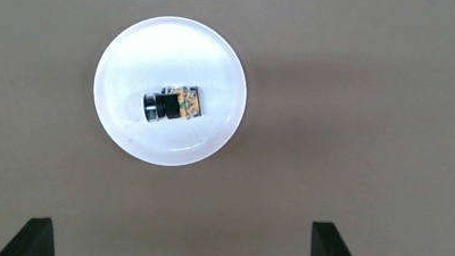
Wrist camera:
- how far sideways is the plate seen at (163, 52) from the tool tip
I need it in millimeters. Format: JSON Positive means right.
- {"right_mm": -50}
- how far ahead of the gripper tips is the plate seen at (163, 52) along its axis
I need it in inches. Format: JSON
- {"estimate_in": 15.1}
